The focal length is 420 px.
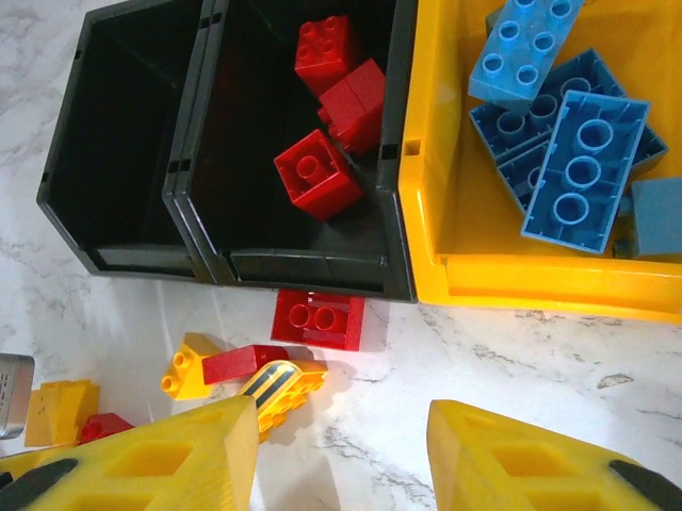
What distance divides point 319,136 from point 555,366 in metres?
0.17

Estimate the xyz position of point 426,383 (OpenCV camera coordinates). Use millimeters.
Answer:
(46, 67, 223)

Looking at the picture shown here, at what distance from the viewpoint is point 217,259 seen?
0.24m

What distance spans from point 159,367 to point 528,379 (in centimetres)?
24.2

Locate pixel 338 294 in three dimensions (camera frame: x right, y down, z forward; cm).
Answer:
(-0.1, 1.9, 22.7)

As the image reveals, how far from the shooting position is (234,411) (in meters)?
0.08

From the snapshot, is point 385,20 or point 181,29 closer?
point 385,20

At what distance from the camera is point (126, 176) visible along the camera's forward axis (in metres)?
0.32

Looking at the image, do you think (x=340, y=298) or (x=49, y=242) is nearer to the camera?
(x=340, y=298)

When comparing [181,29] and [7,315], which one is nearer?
[181,29]

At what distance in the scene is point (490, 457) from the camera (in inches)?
2.57

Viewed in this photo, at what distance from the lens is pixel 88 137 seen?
0.950 feet

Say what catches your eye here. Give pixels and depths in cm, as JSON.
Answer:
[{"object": "yellow bin", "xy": [458, 160], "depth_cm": 22.7}, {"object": "red brick", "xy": [317, 317], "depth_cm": 23.3}, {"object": "small yellow brick", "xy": [187, 368], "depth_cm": 25.4}, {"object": "empty black bin", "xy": [117, 138], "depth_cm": 30.9}, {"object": "striped yellow brick", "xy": [283, 389], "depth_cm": 22.2}]

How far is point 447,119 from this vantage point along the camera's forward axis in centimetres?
19.5

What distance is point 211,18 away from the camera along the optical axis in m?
0.24

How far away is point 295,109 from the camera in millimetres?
295

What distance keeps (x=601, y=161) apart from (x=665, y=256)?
47 mm

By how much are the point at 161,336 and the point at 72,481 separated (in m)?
0.27
